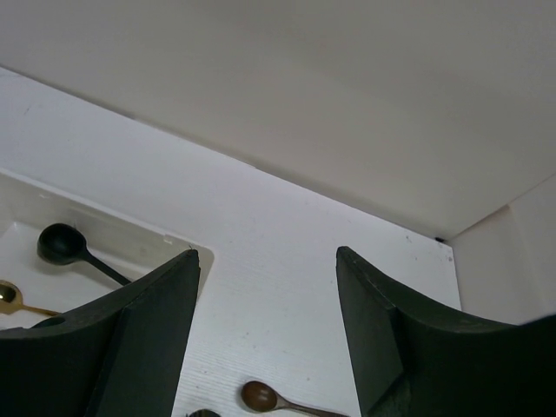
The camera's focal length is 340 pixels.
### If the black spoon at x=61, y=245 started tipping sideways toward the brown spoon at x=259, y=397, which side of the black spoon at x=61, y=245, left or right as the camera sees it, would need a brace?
right

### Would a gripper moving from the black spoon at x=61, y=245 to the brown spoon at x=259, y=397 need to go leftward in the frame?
no

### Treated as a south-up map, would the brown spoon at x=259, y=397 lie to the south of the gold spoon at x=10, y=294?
no

